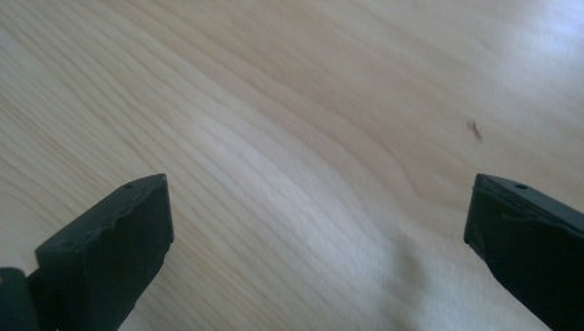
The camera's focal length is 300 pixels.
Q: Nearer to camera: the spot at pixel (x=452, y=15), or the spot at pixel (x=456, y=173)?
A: The spot at pixel (x=456, y=173) is closest.
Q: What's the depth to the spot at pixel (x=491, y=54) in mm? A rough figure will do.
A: About 170 mm.
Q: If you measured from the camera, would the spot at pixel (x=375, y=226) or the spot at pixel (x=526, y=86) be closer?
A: The spot at pixel (x=375, y=226) is nearer.
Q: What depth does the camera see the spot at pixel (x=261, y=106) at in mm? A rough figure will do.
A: 153 mm from the camera.
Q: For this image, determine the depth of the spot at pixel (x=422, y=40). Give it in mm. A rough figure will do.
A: I'd estimate 175 mm.
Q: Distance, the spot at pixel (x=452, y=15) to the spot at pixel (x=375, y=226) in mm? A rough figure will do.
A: Estimated: 148 mm.
